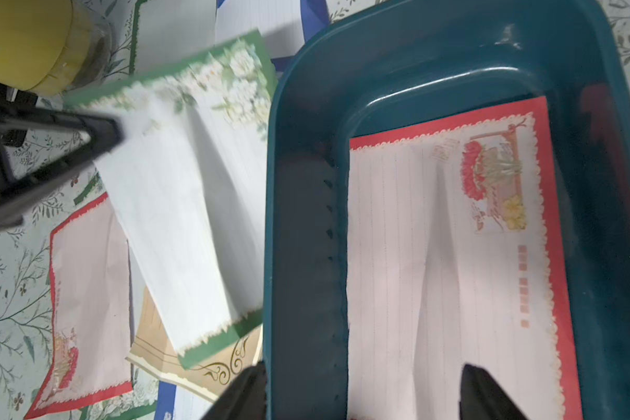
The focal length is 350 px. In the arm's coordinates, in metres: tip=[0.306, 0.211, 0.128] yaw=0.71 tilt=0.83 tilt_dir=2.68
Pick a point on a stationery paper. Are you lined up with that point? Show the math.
Stationery paper: pixel (456, 272)
Going straight down, the gripper lands at: (447, 342)
Gap right in the image ~ 0.007 m
Gap up in the image ~ 0.035 m
Image right, in the arm's axes = (cos(yaw), sin(yaw)) = (cos(0.71), sin(0.71)) = (0.758, 0.652)
Image up, in the arm's axes = (-sin(yaw), cos(yaw)) = (-0.652, 0.758)
Move = gap right * image right + gap up * image up = 0.007 * (0.758, 0.652) + 0.035 * (-0.652, 0.758) = (-0.018, 0.031) m
Target = tip + move = (0.306, 0.211) + (-0.018, 0.031) = (0.288, 0.242) m
Distance to move = sqrt((-0.018)**2 + 0.031**2) = 0.036 m
Lined up (within 0.02 m)? 0.036 >= 0.02, so no
